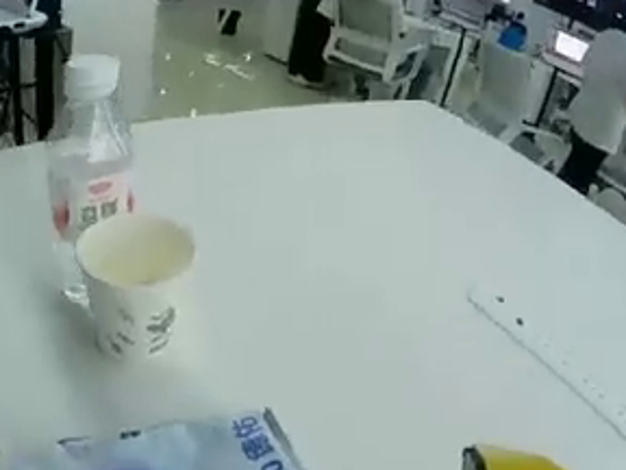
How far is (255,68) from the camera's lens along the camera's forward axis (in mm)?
3695

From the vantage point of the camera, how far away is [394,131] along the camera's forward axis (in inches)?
31.58

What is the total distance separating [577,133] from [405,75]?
1226 mm

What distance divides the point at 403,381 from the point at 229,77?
3.393 meters

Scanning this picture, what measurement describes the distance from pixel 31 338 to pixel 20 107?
1.544m

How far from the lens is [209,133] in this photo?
611 mm

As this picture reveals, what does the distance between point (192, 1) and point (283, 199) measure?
16.291ft

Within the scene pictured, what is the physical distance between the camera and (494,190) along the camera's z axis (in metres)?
0.704

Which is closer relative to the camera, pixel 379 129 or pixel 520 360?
pixel 520 360

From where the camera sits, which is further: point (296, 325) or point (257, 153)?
point (257, 153)

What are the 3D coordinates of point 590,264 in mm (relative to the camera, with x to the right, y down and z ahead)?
(419, 37, 596)

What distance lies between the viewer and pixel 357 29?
8.939ft

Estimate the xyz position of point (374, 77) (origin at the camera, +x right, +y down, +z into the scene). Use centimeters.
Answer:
(42.0, -100.0, 280.6)

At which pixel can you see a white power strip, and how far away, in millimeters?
(568,373), 387 millimeters

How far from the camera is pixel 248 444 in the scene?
9.45 inches

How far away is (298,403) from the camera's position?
292 mm

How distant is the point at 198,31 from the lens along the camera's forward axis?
14.149 feet

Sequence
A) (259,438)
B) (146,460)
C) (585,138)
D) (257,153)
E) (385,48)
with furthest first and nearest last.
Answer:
1. (385,48)
2. (585,138)
3. (257,153)
4. (259,438)
5. (146,460)
